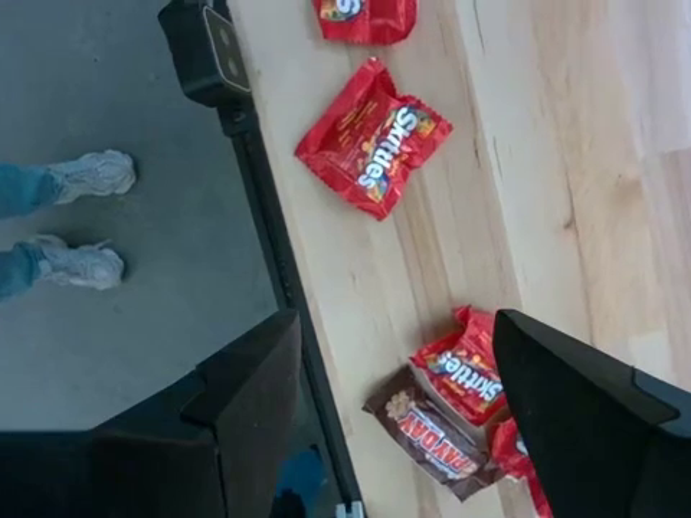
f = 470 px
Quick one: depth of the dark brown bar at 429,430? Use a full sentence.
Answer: The range from the camera to the dark brown bar at 429,430 is 11.9 inches.
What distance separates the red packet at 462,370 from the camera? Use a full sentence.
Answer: The distance from the camera to the red packet at 462,370 comes out to 11.7 inches.
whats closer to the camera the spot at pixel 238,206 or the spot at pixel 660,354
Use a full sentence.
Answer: Of the spot at pixel 660,354 and the spot at pixel 238,206, the one nearer the lens is the spot at pixel 660,354.
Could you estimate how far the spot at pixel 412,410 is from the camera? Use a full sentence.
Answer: Measured from the camera, the spot at pixel 412,410 is 12.0 inches away.
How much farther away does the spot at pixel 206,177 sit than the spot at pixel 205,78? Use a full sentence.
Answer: The depth gap between the spot at pixel 205,78 and the farther spot at pixel 206,177 is 36.1 inches.
